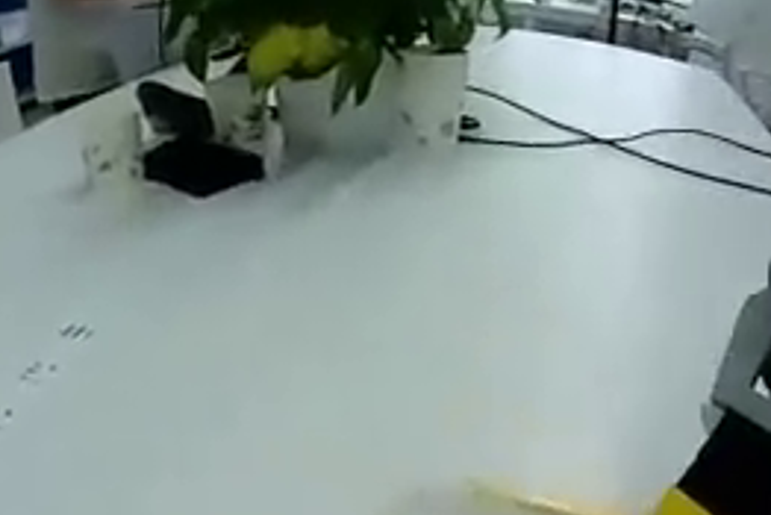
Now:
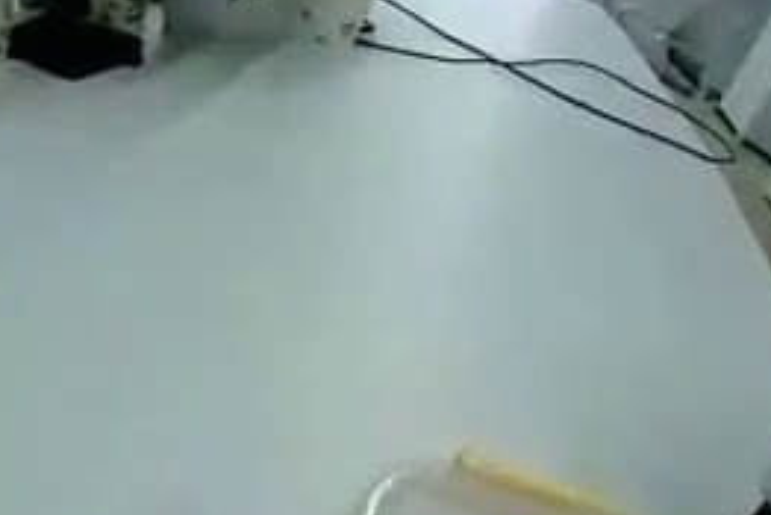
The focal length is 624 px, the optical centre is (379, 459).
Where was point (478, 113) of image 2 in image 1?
[581, 191]
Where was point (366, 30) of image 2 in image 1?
[468, 127]
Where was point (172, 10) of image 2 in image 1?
[288, 125]
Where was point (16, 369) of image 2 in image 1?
[144, 437]
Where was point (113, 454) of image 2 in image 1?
[220, 504]
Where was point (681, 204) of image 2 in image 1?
out of view
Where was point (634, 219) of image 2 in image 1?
[736, 271]
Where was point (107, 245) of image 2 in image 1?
[228, 336]
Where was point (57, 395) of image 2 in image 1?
[177, 458]
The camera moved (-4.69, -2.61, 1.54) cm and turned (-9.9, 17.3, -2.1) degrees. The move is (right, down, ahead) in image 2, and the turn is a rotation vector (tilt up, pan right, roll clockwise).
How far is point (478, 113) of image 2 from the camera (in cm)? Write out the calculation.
Match in image 1: (581, 191)
Lens distortion: too large to triangulate
Depth by eye ≈ 48.7 cm
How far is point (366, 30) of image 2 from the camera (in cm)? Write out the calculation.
Match in image 1: (468, 127)
Lens distortion: too large to triangulate
Depth by eye ≈ 54.8 cm
